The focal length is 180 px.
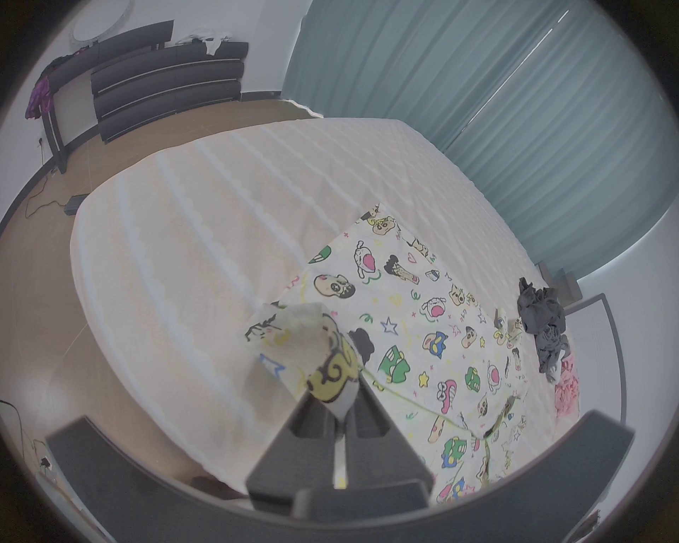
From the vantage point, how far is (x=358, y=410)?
62mm

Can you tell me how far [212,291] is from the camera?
0.535 ft

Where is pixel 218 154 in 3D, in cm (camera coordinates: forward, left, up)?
(24.9, 21.1, 20.4)

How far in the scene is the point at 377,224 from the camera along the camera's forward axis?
0.305 m

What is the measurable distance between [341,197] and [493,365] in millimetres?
443

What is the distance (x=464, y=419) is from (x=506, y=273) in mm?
565

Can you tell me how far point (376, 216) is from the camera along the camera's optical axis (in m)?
0.316

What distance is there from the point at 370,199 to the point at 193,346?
359 millimetres

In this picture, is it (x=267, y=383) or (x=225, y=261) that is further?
(x=225, y=261)

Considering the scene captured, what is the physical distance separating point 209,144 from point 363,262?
0.354 meters

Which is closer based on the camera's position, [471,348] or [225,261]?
[225,261]

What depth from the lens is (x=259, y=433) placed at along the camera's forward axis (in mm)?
122

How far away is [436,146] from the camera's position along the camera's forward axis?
1.112 metres

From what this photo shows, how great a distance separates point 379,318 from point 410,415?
12.9 centimetres

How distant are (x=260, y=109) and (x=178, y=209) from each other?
1.865 metres

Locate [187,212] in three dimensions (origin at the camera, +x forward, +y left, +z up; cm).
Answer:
(18.6, 19.2, 7.6)

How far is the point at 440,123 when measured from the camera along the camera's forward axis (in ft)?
3.221

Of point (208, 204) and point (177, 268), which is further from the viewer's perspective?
point (208, 204)

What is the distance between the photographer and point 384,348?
205mm

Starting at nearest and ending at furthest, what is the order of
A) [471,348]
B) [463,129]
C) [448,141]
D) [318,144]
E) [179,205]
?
1. [179,205]
2. [471,348]
3. [318,144]
4. [463,129]
5. [448,141]

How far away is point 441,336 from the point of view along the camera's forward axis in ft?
0.826

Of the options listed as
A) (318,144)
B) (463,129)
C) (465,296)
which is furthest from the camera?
(463,129)

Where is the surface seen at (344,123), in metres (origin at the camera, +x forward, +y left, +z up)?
(0.517, -0.019, 0.501)
